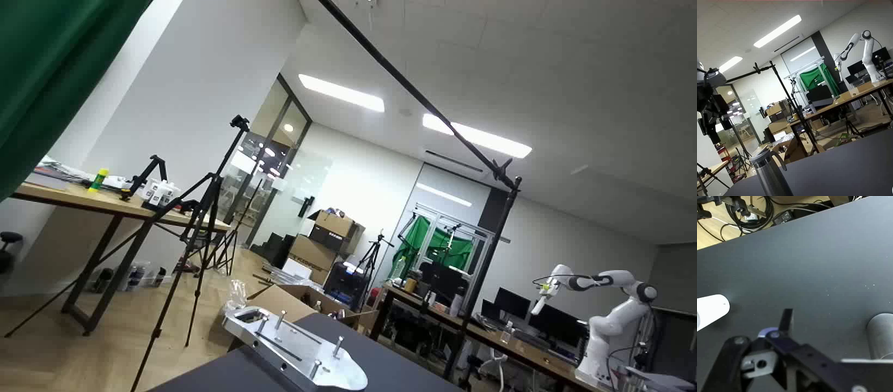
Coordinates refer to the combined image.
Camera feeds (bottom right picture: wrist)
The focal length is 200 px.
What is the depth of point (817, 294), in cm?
54.0
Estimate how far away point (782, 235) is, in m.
0.530
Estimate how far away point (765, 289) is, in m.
0.572
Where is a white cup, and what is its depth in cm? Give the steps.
Position in the image: (701, 313)
Edge pixels: (698, 298), (705, 327)
Span in the image = sqrt((705 - 698)**2 + (327 - 298)**2) = 30 px
Physical span ~ 8.1 cm
Distance = focal length * physical span / span in the image = 200 * 8.1 / 30 = 54.0 cm
